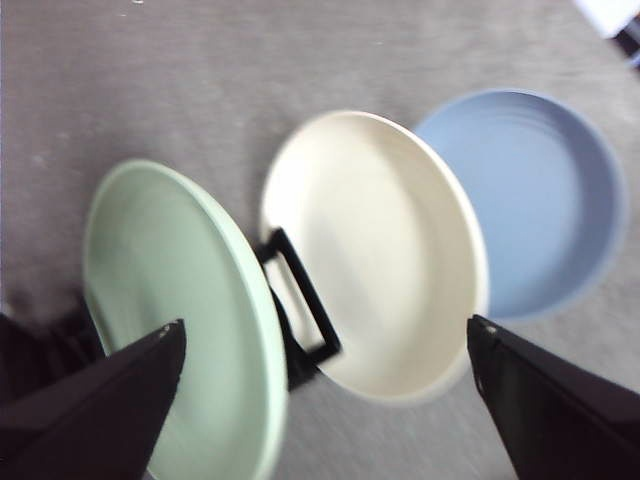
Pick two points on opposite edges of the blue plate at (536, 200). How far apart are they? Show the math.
Physical span ≈ 18.1 cm
Edges: (492, 91), (573, 293)
Span in the image = √((573 − 492)² + (293 − 91)²) = 218 px
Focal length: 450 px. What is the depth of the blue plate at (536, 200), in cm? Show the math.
Distance = focal length × physical span / span in the image = 450 × 18.1 / 218 = 37.4 cm
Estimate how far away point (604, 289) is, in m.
0.54
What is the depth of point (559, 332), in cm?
49.1
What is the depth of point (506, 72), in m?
0.66
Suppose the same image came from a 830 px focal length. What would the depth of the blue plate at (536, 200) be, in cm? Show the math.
Distance = focal length × physical span / span in the image = 830 × 18.1 / 218 = 68.9 cm
